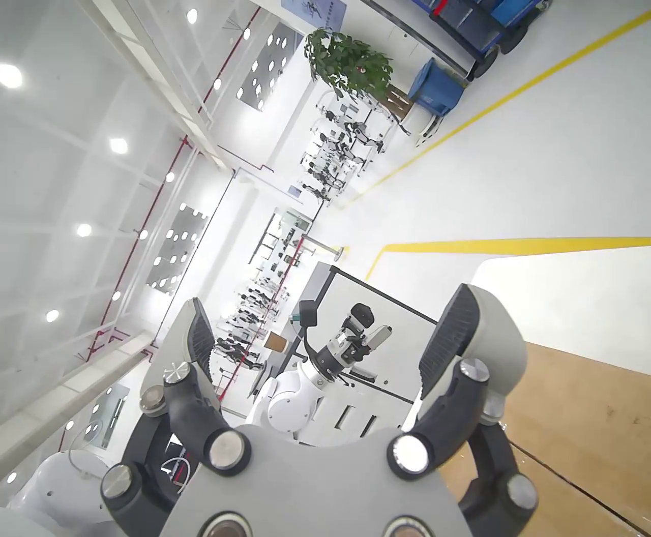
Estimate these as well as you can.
Operator: Distance between pixel x=569, y=111 and pixel x=579, y=295 please
[meters]
Robot: 1.71 m
Operator: closest to cam between pixel x=529, y=78 and pixel x=358, y=14?
Robot: pixel x=529, y=78
Operator: Who's closer to the camera, pixel x=415, y=249 or pixel x=569, y=111?
Robot: pixel x=569, y=111
